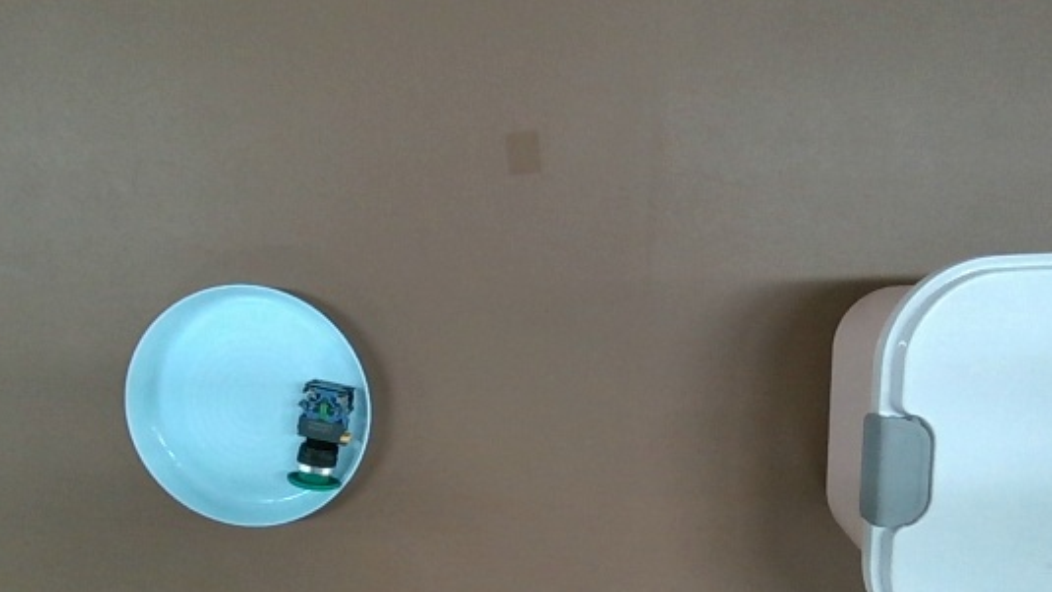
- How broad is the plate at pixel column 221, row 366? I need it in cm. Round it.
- Maybe 18 cm.
